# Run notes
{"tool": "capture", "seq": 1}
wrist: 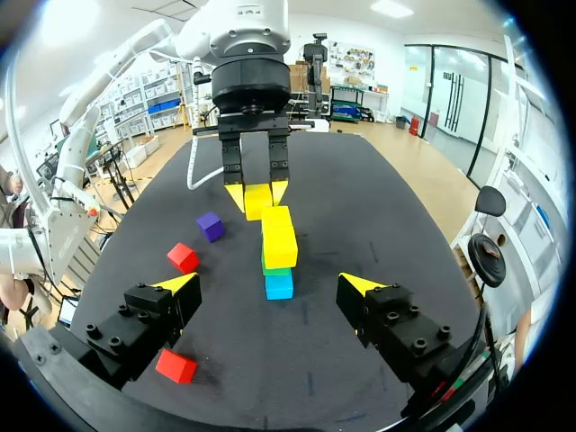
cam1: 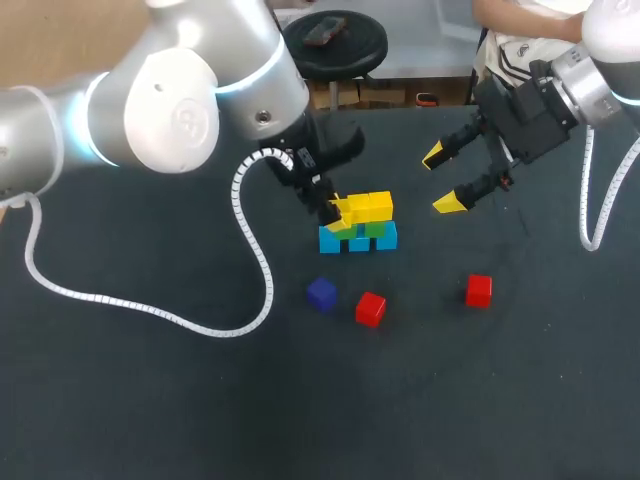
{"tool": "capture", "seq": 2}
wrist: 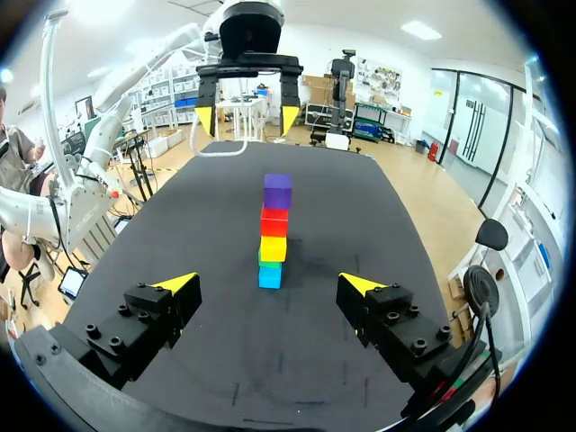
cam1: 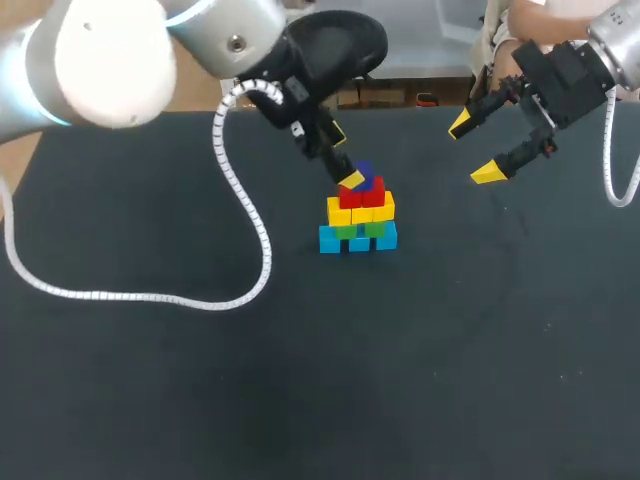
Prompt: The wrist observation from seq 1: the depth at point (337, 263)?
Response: About 0.8 feet from the camera.

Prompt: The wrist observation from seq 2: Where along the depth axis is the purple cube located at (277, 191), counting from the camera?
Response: About 0.7 feet.

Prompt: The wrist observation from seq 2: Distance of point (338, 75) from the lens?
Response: 5.9 feet from the camera.

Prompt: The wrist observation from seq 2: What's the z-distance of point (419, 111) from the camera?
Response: 10.0 feet from the camera.

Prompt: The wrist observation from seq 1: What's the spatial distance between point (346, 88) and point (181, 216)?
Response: Close to 13.3 feet.

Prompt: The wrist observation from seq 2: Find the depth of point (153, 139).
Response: Depth: 8.4 feet.

